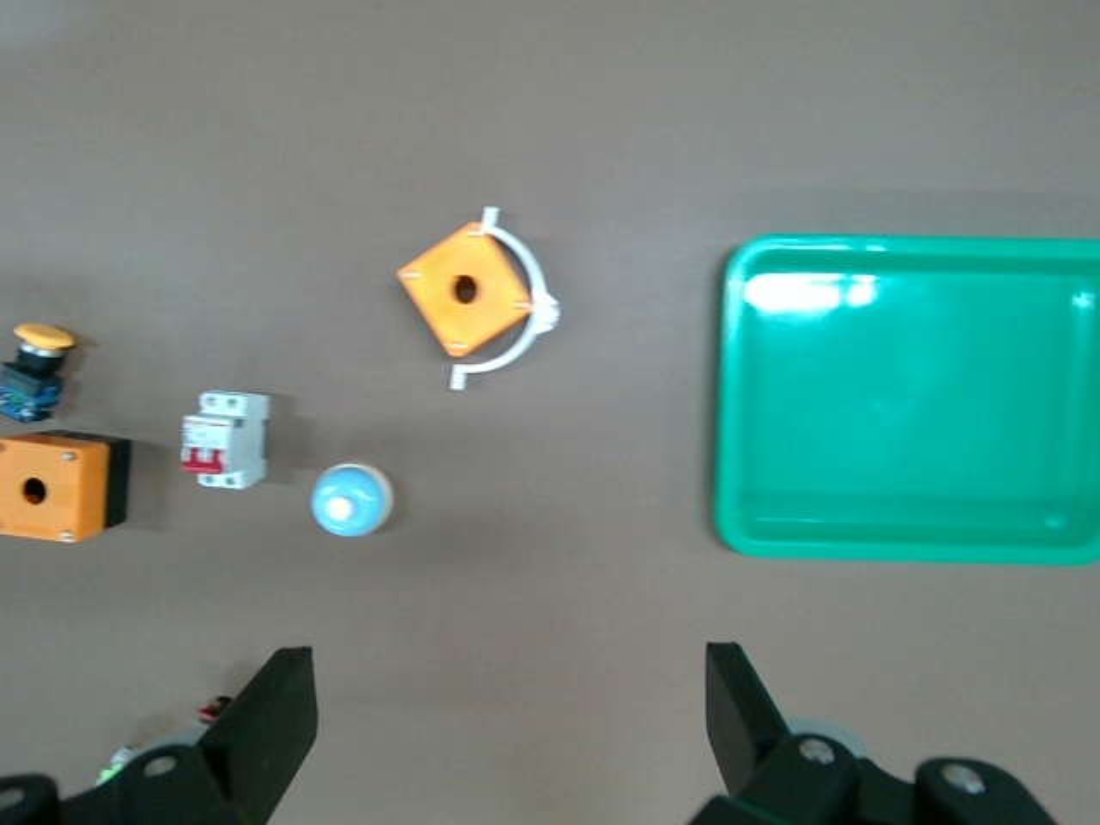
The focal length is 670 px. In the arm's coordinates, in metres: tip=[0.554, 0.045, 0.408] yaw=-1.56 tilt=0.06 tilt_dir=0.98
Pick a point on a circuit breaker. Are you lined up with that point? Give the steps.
Circuit breaker: pixel (224, 454)
Going straight down, the gripper lands at: (559, 444)
Offset right in the image ≈ -0.258 m
Offset up in the image ≈ 0.004 m
Image right, in the arm's axes = (cos(yaw), sin(yaw)) = (cos(-1.56), sin(-1.56)) = (0.011, -1.000)
Image up, in the arm's axes = (-sin(yaw), cos(yaw)) = (1.000, 0.011)
Move = offset right × image right + offset up × image up = -0.258 × (0.011, -1.000) + 0.004 × (1.000, 0.011) = (0.001, 0.258) m
Target = tip + move = (0.554, 0.045) + (0.001, 0.258) = (0.555, 0.303) m
Length of the move = √(0.001² + 0.258²) = 0.258 m
Lined up (within 0.02 m)? 0.258 ≥ 0.02, so no
